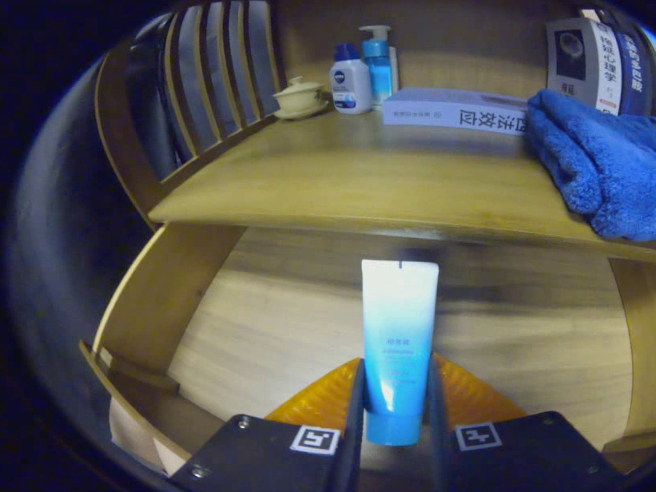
- Checking: how far is the spot at (200, 307) from my camera right now? Reply in plain English.
- Maybe 0.291 m.
- closest to cam between the spot at (227, 414) and the spot at (416, 180)? Reply in plain English.
- The spot at (416, 180) is in front.
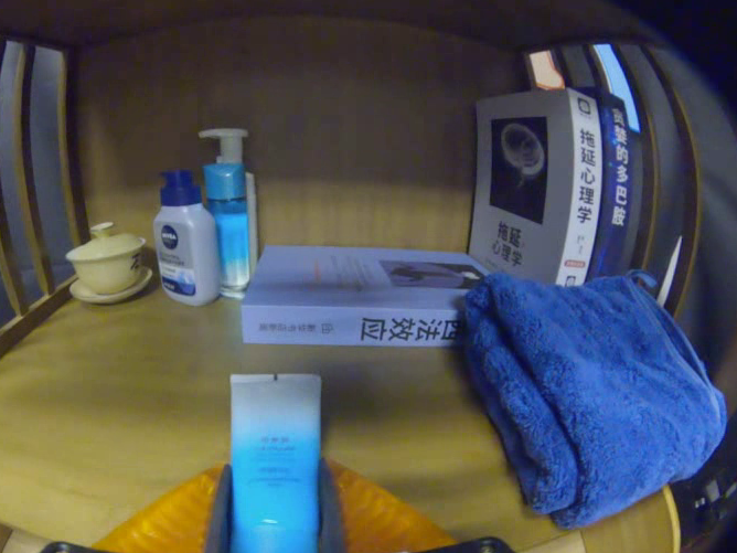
- Checking: how far is the spot at (150, 351) from my camera right now? Reply in plain English.
- Maybe 0.221 m.
- closest to cam between the spot at (192, 252) and the spot at (326, 381)? Reply in plain English.
- The spot at (326, 381) is in front.
